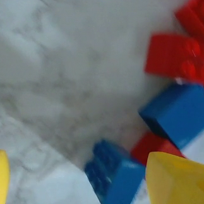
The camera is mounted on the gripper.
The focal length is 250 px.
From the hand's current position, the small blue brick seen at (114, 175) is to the right.
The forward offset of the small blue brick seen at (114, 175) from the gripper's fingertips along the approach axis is 3.7 centimeters.
